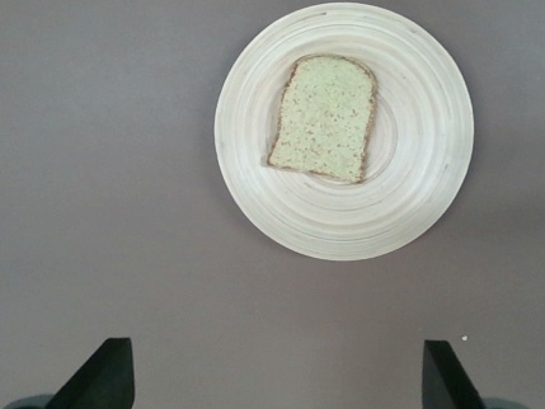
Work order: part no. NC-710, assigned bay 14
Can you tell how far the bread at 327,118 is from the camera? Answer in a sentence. The image puts the bread at 327,118 at a depth of 57.9 cm.
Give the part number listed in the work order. NC-710
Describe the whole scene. A slice of bread lies on a round, whitish plate with a swirled ring pattern, set on a plain grey surface. Two dark gripper fingers show at the bottom corners of the view, and nothing is held between them.
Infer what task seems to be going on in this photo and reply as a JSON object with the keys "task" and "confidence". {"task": "picking up or placing a slice of bread on a plate", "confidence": "medium"}
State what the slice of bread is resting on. A round, whitish plate
